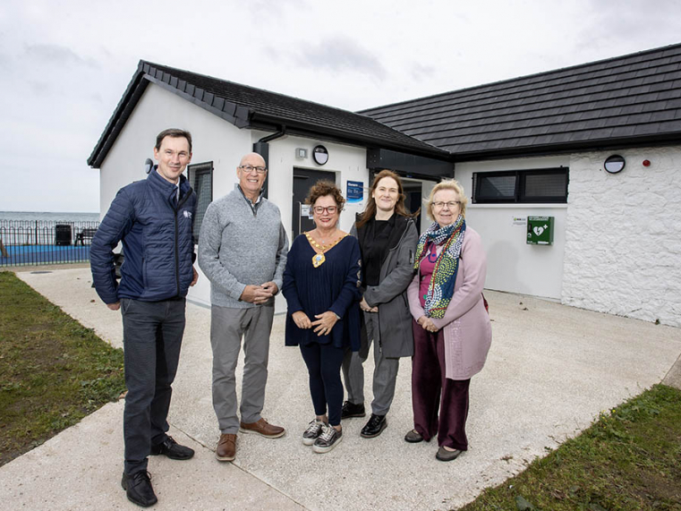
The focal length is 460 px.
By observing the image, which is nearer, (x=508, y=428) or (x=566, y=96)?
(x=508, y=428)

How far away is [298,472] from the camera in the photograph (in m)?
2.96

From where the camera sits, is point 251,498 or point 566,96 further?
point 566,96

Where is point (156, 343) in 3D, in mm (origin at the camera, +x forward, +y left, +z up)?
(2844, 1138, -541)

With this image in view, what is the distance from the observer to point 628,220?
7.83 metres

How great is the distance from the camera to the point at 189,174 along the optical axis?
8143mm

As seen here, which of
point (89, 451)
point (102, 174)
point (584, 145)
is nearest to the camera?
point (89, 451)

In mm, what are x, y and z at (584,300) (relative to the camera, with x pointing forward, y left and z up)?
(8384, -4438, -811)

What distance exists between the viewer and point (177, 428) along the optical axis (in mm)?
3519

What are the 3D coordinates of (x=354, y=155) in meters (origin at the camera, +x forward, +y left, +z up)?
(8.30, -0.26, 1.81)

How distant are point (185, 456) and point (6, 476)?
104 cm

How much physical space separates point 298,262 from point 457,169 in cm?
794

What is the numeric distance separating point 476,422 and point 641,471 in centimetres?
113

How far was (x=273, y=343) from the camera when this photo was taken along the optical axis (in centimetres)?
588

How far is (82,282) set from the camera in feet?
34.0

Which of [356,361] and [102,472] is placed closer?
[102,472]

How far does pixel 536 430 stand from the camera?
3.63m

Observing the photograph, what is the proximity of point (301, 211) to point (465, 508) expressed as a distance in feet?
18.1

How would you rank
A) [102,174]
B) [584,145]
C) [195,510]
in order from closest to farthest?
[195,510], [584,145], [102,174]

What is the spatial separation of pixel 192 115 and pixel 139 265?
592cm

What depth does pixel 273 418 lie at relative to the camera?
12.3 feet

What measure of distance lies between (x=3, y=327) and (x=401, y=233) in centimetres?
585

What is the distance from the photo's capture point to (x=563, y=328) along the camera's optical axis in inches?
271
